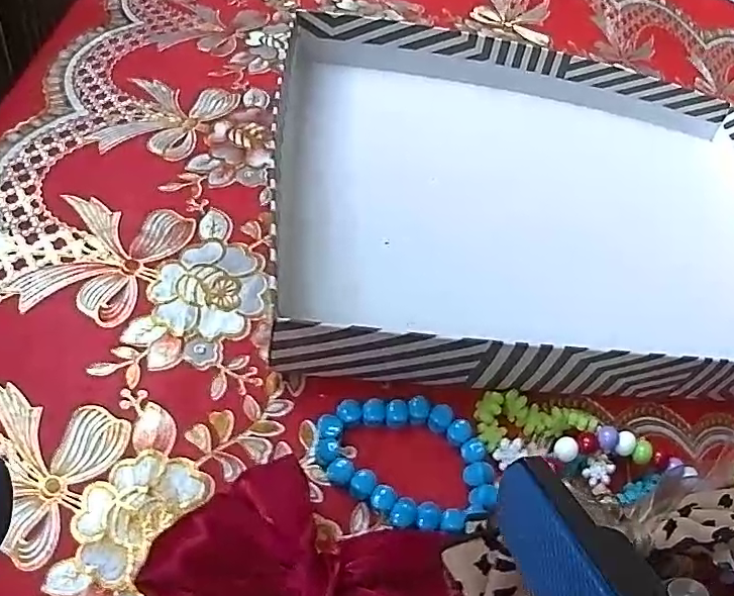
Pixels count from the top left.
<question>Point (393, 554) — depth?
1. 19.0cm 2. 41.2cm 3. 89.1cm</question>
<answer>1</answer>
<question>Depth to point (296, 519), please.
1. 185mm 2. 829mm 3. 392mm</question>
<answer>1</answer>
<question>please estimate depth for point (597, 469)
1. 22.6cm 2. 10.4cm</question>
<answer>1</answer>
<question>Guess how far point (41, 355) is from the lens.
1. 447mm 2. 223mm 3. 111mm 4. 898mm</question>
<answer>2</answer>
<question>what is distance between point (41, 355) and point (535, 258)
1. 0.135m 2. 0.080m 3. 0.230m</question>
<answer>3</answer>
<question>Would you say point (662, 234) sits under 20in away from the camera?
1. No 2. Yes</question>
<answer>2</answer>
